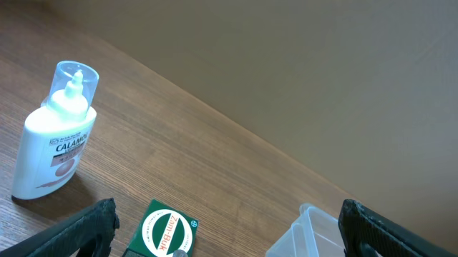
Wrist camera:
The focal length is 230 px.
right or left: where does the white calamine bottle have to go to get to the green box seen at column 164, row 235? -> right
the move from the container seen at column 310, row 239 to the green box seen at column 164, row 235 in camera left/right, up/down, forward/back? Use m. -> 0.151 meters to the left; 0.008 meters up; 0.008 meters back
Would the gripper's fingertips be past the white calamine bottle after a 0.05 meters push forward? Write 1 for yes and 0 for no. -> 0
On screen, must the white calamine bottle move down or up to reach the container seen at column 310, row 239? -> down
